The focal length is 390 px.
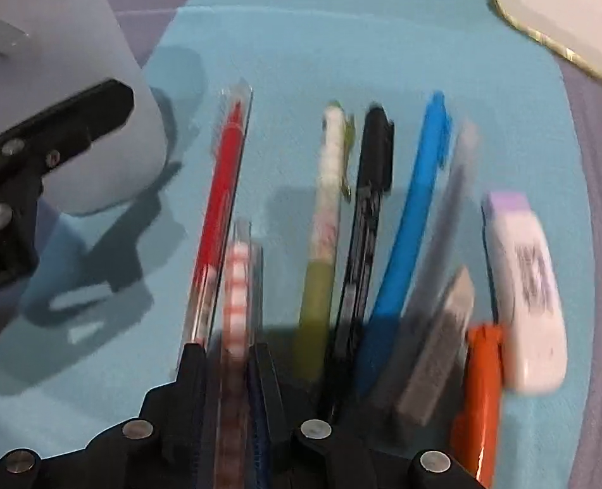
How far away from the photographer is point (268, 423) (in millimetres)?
80

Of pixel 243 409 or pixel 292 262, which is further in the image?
pixel 292 262

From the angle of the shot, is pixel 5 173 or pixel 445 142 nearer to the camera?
pixel 5 173

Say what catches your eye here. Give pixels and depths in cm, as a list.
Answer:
- green pen [325,227]: 14.4 cm
- red pen [217,201]: 15.2 cm
- blue-and-grey tablecloth [296,30]: 20.1 cm
- white correction tape [527,290]: 12.0 cm
- blue pen [416,214]: 14.4 cm
- black pen [369,214]: 14.5 cm

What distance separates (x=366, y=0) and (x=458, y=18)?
0.061 meters

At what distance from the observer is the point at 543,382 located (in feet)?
0.348

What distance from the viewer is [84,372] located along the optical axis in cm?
12.6

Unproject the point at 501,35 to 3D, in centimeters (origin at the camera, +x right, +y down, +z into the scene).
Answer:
(13.4, -13.1, 20.0)

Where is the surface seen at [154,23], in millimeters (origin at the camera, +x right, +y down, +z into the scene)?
(-90, -147, 215)

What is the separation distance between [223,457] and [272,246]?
7.7 cm

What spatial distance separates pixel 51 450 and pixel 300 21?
0.251 m

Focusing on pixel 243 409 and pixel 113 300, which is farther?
pixel 113 300

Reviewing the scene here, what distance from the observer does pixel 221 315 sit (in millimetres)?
137

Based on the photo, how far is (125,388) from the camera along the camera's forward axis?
0.408ft

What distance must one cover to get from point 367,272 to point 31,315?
0.456 feet

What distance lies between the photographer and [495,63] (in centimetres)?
18.8

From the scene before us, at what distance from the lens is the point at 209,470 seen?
0.366ft

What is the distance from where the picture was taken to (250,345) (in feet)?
0.411
